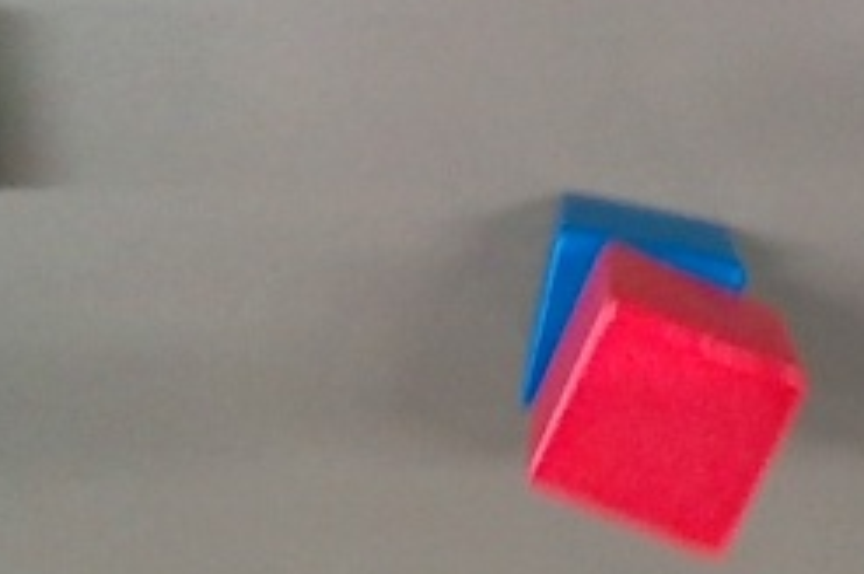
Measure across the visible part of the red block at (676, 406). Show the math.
True size ≈ 5.2 cm
Opposite edges: (558, 357), (777, 449)
Size in the image = sqrt((777 - 558)^2 + (449 - 357)^2) = 238 px
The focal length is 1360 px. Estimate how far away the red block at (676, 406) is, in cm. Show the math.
Depth = focal length * true size / size in the image = 1360 * 5.2 / 238 = 29.7 cm
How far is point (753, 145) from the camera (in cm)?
38.8
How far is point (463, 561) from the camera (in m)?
0.413
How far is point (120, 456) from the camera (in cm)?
40.7
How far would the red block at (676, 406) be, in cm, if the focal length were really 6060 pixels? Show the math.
Depth = focal length * true size / size in the image = 6060 * 5.2 / 238 = 132.4 cm
